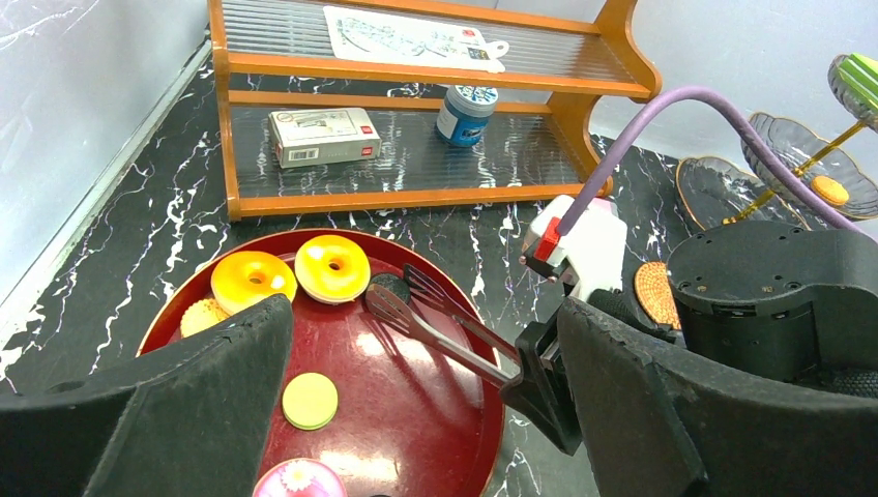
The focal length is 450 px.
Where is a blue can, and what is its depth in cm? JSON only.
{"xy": [470, 100], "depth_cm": 54.5}
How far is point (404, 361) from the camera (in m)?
0.416
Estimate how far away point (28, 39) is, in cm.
35.1
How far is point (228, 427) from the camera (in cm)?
10.0
